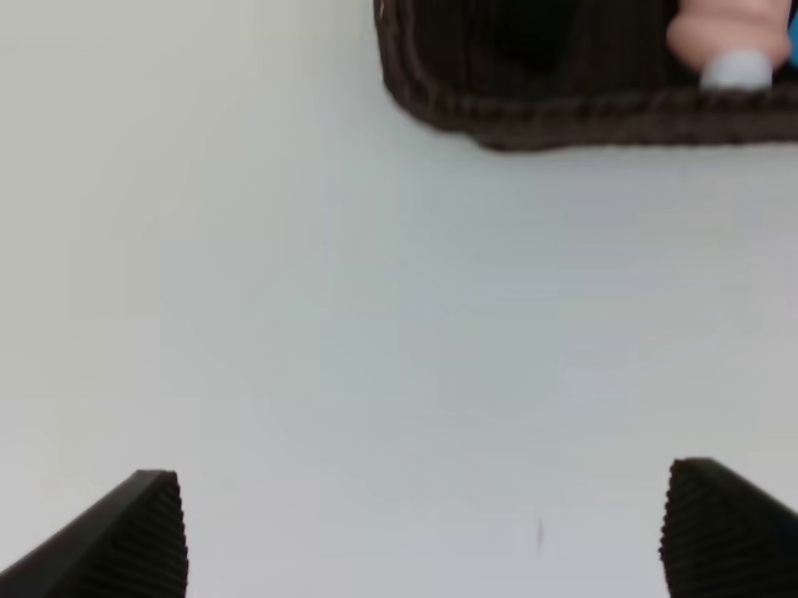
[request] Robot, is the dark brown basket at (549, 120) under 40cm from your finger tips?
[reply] Yes.
